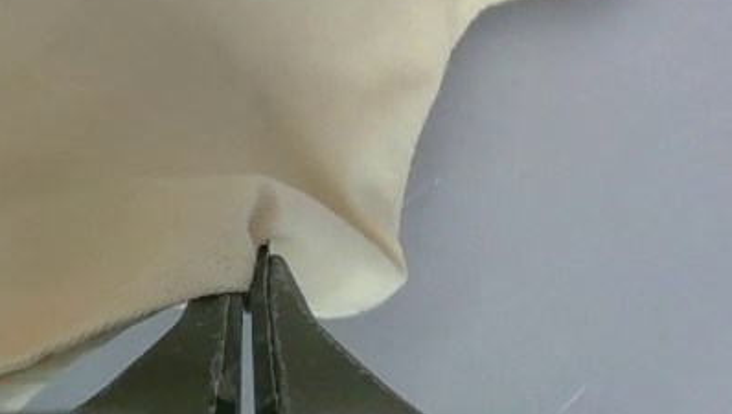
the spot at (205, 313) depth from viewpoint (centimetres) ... 11
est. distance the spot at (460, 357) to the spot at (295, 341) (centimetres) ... 22
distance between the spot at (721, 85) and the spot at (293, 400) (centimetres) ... 27
